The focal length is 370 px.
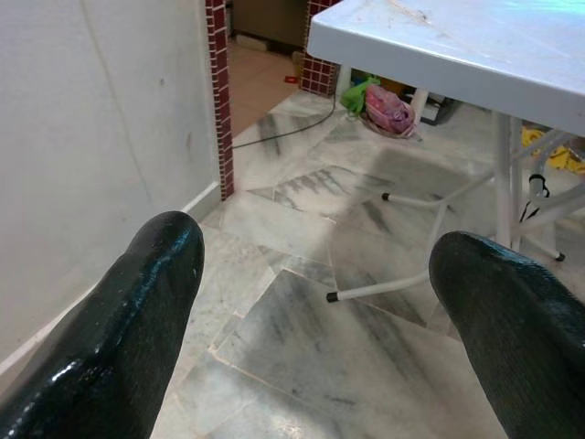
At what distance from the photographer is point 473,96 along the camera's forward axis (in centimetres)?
43.1

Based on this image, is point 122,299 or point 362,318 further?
point 362,318

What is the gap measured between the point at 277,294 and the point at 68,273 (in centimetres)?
52.4

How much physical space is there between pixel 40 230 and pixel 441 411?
0.97 metres

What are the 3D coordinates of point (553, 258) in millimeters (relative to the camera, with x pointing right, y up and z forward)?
(881, -131, 1265)

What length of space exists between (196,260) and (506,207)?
0.92 m

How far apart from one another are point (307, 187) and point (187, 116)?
0.54 m

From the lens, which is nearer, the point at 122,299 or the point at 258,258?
the point at 122,299

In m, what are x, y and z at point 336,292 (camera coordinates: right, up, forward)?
(0.111, -0.203, 1.041)

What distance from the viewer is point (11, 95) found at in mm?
610

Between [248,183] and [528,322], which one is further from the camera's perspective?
[248,183]

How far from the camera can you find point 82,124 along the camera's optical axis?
0.74 meters

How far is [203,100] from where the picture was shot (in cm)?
104.2

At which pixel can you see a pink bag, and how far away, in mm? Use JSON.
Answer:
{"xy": [388, 108], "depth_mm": 1626}

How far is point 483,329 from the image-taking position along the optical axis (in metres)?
0.08

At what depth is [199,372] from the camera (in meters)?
0.89

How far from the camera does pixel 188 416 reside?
32.36 inches

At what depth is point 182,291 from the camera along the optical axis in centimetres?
8.6
